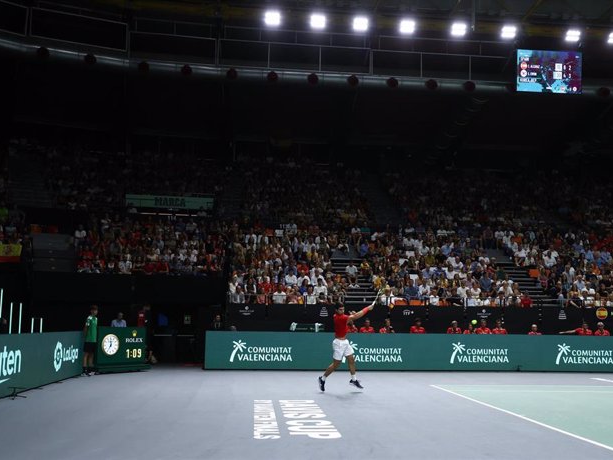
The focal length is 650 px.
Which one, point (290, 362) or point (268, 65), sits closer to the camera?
point (290, 362)

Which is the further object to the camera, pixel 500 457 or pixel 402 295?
pixel 402 295

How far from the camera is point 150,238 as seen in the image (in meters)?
27.2

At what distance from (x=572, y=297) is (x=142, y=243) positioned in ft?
58.5

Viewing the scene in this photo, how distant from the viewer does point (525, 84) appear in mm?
31024

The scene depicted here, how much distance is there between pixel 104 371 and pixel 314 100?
22072mm

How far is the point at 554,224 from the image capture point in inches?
1403

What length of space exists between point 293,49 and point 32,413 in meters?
25.9

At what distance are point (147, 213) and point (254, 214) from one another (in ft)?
18.1

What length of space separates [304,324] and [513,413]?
12.2 m

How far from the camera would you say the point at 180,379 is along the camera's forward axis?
1750 cm

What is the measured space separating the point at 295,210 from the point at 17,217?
13.0 m

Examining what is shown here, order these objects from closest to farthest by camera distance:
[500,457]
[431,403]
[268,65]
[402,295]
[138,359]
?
[500,457] < [431,403] < [138,359] < [402,295] < [268,65]

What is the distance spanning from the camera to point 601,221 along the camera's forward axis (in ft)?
117

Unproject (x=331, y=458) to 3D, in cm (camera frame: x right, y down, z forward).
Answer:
(29, 269, 762)

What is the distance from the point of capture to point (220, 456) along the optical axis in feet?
25.2

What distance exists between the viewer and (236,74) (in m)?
30.3

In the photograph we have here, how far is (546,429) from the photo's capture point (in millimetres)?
9917

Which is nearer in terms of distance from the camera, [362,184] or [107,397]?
[107,397]

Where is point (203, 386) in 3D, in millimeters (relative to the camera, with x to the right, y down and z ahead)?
(-2524, 3835, 15834)

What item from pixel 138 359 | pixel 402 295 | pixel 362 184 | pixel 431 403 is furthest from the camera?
pixel 362 184

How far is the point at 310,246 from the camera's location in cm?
2864

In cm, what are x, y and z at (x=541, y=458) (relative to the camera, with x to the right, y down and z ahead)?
(281, 274, 774)
